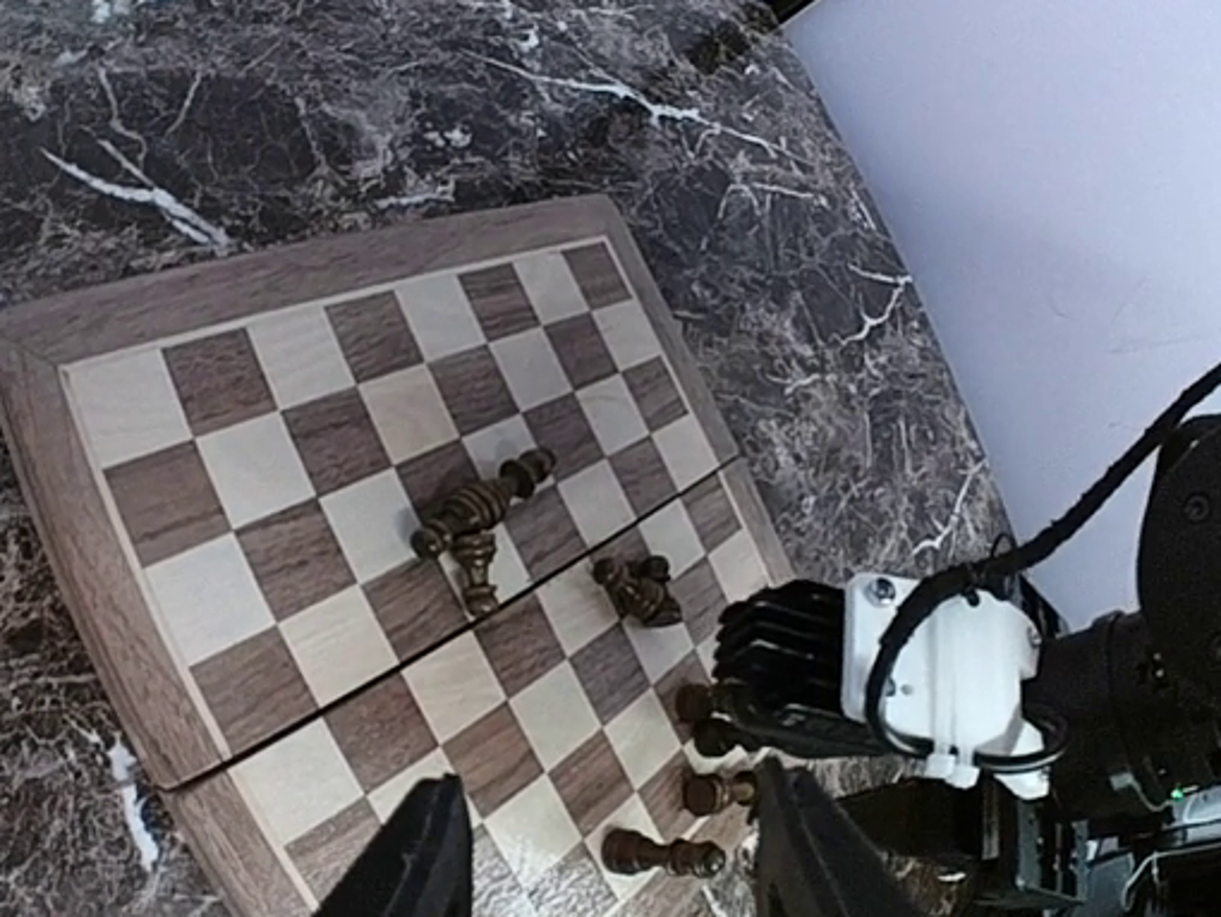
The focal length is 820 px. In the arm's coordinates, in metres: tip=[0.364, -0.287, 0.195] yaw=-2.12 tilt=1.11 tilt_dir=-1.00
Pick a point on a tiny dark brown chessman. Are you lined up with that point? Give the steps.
Tiny dark brown chessman: pixel (628, 851)
Going straight down, the gripper lands at: (246, 784)
Gap right in the image ~ 0.133 m
Gap up in the image ~ -0.017 m
Image right, in the arm's axes = (cos(yaw), sin(yaw)) = (cos(-2.12), sin(-2.12)) = (-0.522, -0.853)
Image up, in the arm's axes = (-sin(yaw), cos(yaw)) = (0.853, -0.522)
Move = gap right * image right + gap up * image up = 0.133 * (-0.522, -0.853) + (-0.017) * (0.853, -0.522) = (-0.084, -0.105) m
New position = tip + move = (0.364, -0.287) + (-0.084, -0.105) = (0.280, -0.392) m
Length of the move = sqrt((-0.084)**2 + (-0.105)**2) = 0.134 m
Lined up (within 0.02 m)? 0.134 >= 0.02, so no
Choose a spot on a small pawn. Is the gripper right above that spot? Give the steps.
Small pawn: pixel (707, 791)
Going straight down, the gripper lands at: (246, 784)
Gap right in the image ~ 0.173 m
Gap up in the image ~ 0.004 m
Image right, in the arm's axes = (cos(yaw), sin(yaw)) = (cos(-2.12), sin(-2.12)) = (-0.522, -0.853)
Image up, in the arm's axes = (-sin(yaw), cos(yaw)) = (0.853, -0.522)
Move = gap right * image right + gap up * image up = 0.173 * (-0.522, -0.853) + 0.004 * (0.853, -0.522) = (-0.087, -0.150) m
New position = tip + move = (0.364, -0.287) + (-0.087, -0.150) = (0.277, -0.437) m
Length of the move = sqrt((-0.087)**2 + (-0.150)**2) = 0.173 m
Lined up (within 0.02 m)? 0.173 >= 0.02, so no
